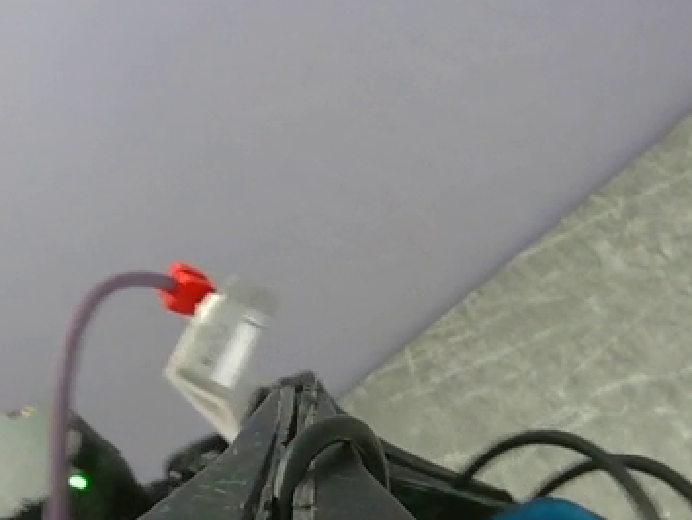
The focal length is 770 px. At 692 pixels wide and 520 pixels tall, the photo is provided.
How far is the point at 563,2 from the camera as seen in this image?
0.743 meters

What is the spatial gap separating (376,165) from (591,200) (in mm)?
230

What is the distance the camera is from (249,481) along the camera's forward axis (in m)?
0.094

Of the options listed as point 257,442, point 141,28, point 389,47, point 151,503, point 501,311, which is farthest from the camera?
point 501,311

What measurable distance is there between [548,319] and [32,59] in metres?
0.519

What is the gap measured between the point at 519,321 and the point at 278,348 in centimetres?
25.7

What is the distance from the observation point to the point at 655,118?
811mm

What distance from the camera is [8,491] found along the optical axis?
0.295m

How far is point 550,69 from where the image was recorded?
30.17 inches

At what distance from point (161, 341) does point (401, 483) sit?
50.6 cm

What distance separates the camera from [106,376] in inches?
31.73

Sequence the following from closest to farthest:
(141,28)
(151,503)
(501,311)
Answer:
(151,503)
(141,28)
(501,311)

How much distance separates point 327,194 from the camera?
0.771 metres

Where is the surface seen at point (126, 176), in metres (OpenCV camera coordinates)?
(-0.207, -0.078, 0.723)

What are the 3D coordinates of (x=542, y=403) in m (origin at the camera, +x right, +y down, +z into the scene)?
(0.170, 0.125, 0.661)

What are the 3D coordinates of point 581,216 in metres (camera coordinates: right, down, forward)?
(0.242, -0.044, 0.801)

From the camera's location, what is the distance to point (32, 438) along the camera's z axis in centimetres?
31.0

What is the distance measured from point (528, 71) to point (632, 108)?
0.125m

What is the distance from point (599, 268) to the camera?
0.732 metres

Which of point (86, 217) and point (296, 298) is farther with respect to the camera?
point (296, 298)

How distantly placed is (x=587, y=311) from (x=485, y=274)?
0.161 metres
